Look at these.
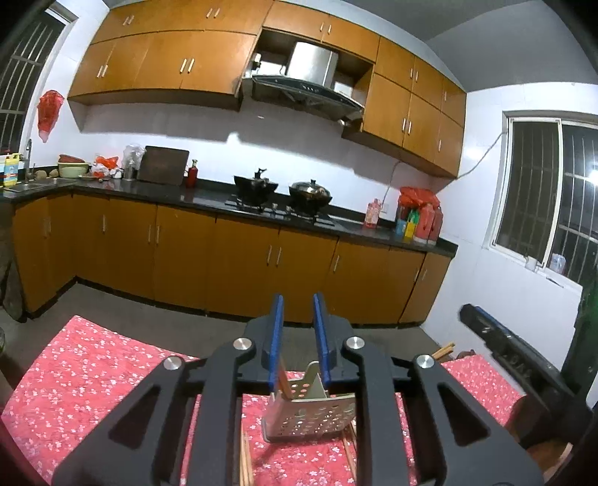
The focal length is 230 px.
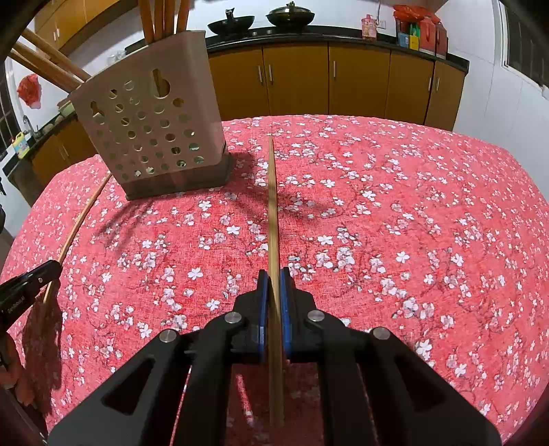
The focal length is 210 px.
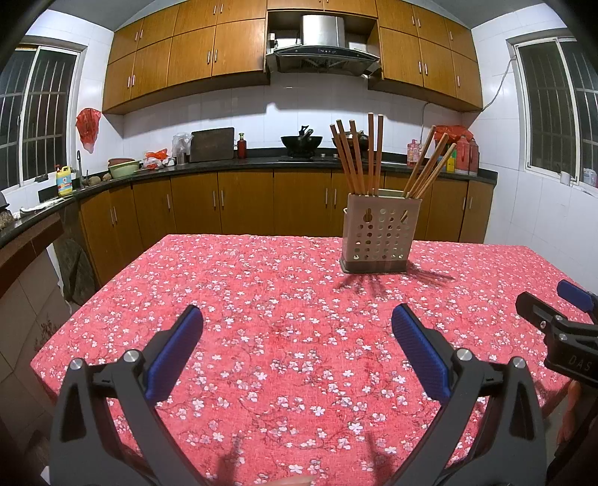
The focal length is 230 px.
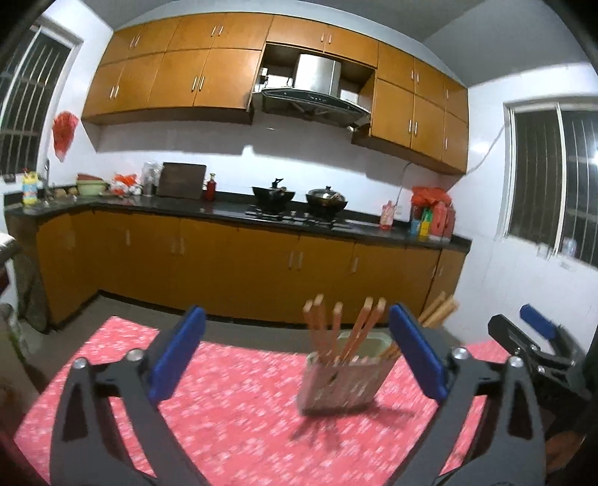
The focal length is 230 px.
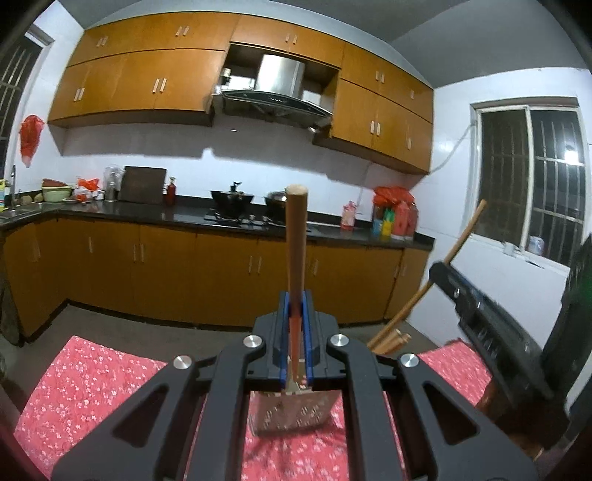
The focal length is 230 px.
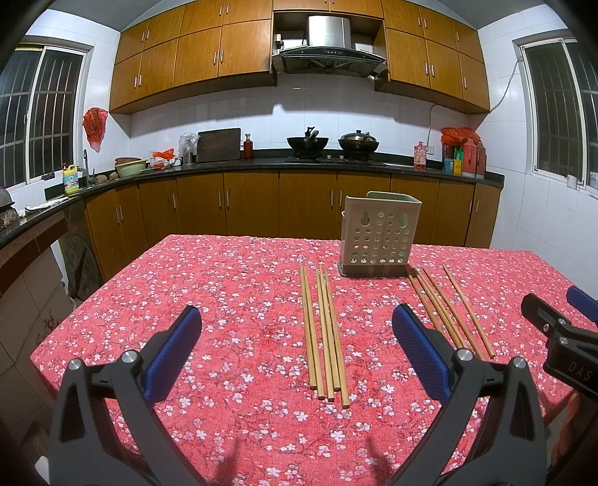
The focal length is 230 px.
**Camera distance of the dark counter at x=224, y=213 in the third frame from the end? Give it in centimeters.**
139

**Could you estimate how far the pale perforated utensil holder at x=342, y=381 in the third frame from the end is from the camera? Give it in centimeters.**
29

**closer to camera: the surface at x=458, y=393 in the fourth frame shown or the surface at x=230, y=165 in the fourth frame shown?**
surface at x=458, y=393 in the fourth frame shown

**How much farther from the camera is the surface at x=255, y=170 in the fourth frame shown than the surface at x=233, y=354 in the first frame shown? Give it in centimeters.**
176

